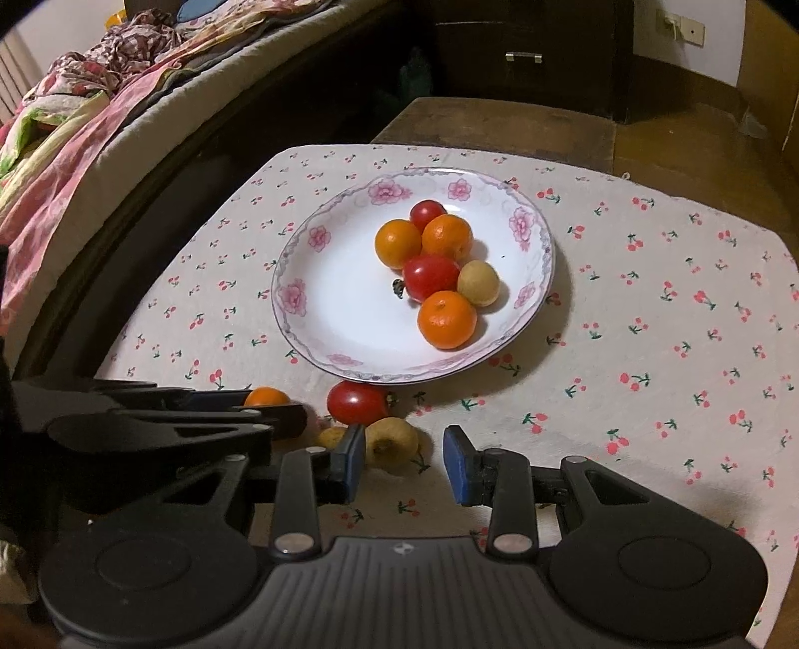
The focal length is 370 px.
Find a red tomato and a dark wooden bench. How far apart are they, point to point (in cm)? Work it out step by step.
Red tomato: at (357, 402), depth: about 19.9 cm
Dark wooden bench: at (500, 120), depth: about 37.2 cm
Gap in the image plane: about 32.9 cm
Depth gap = 37.2 - 19.9 = 17.3 cm
Distance = sqrt(gap in the image plane^2 + depth gap^2) = sqrt(32.9^2 + 17.3^2) = 37.2 cm
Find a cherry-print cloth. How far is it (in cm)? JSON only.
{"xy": [674, 325], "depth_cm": 19.5}
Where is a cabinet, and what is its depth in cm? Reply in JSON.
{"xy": [525, 50], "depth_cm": 67.1}
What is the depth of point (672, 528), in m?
0.05
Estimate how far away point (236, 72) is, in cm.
36.6
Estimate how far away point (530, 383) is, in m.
0.20
